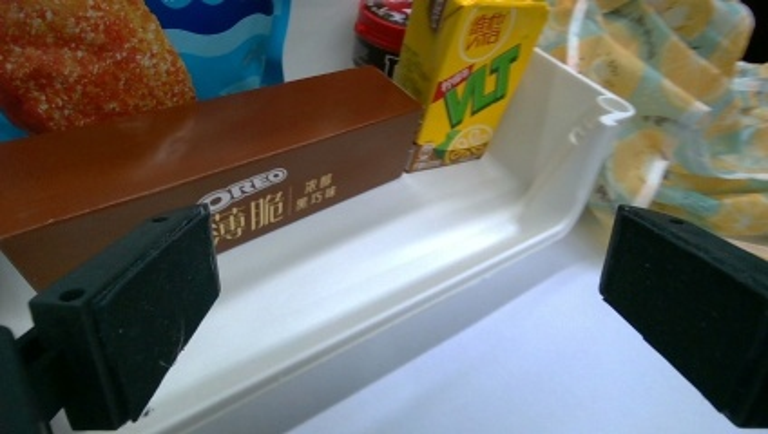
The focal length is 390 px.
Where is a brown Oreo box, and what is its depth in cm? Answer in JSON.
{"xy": [267, 152], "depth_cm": 16.9}
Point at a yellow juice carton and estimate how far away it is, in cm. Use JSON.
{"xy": [470, 37], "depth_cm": 20.1}
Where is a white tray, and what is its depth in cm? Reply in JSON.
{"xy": [334, 281], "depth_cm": 19.0}
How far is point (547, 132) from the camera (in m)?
0.239
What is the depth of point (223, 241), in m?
0.184
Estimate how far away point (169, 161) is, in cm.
15.5
